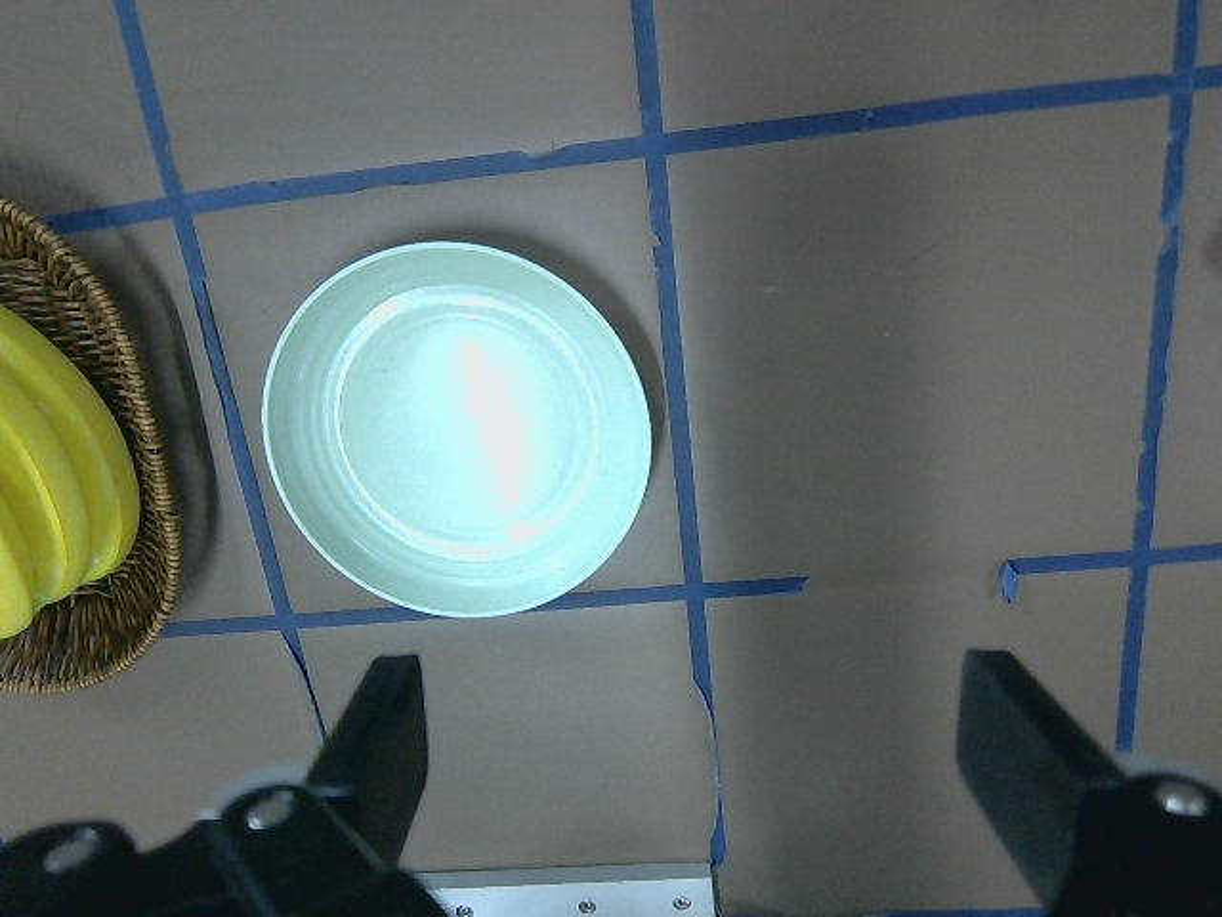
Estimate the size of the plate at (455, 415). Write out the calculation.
Actual size ~ 19.5 cm
Edge pixels: (317, 289), (595, 568)
Size in pixels = sqrt((595 - 317)**2 + (568 - 289)**2) = 394 px
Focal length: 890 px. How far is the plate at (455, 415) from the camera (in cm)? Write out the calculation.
Distance = focal length * actual size / size in pixels = 890 * 19.5 / 394 = 44.0 cm
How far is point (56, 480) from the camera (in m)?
0.418
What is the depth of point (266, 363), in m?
0.466
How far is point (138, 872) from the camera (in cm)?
9.5
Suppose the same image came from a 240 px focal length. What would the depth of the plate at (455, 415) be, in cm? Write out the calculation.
Distance = focal length * actual size / size in pixels = 240 * 19.5 / 394 = 11.9 cm
